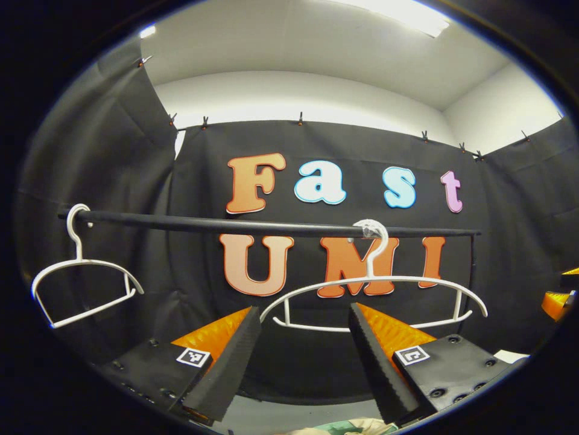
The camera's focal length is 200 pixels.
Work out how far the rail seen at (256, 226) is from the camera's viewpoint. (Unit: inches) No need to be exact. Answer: 8 inches
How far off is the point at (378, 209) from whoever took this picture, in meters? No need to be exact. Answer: 0.79 meters
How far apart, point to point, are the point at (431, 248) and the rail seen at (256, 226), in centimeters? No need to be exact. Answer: 84 centimeters
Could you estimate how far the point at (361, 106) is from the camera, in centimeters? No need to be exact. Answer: 136 centimeters
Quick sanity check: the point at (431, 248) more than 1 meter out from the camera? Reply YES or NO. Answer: NO
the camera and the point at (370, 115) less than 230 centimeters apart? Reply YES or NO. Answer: YES
